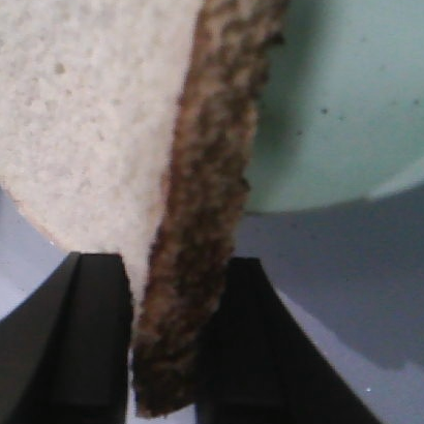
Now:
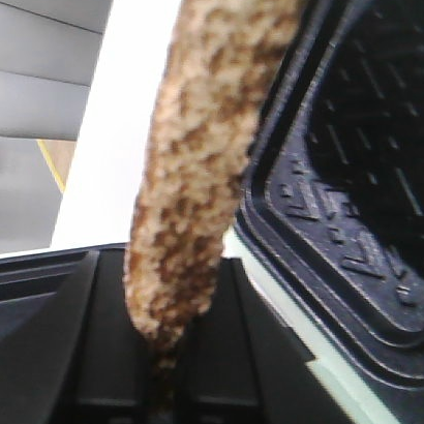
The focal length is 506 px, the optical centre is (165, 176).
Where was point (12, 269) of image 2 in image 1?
out of view
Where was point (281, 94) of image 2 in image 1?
out of view
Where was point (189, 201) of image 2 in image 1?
moved
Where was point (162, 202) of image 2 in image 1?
moved
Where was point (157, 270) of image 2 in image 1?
moved
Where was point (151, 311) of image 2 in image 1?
moved
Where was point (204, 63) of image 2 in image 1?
moved
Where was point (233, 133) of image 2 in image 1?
moved
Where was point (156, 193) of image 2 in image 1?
moved
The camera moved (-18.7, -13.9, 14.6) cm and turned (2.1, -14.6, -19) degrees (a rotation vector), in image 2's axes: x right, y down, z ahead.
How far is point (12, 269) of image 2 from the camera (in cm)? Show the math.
In image 1: out of view, so can't triangulate
Depth by eye ≈ 21.1 cm
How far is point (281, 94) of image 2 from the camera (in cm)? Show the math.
In image 1: out of view, so can't triangulate
Depth by eye ≈ 21.8 cm
